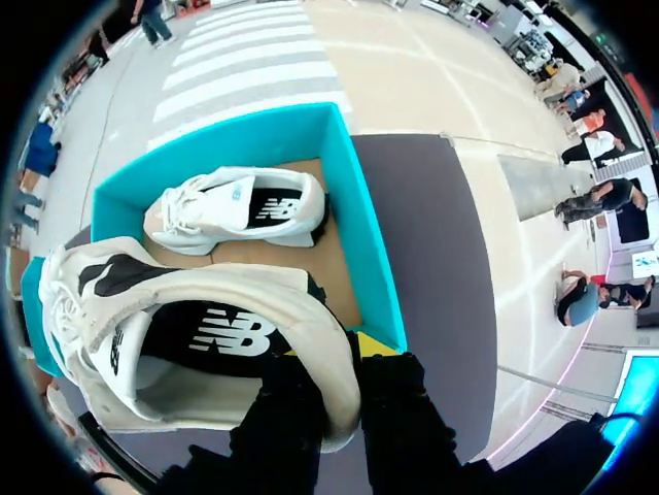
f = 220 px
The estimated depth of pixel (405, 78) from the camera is 127 cm.
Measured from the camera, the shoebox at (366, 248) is 24 cm away.
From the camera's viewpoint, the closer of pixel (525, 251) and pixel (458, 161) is pixel (458, 161).
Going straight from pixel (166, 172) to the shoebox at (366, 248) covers 29 cm.
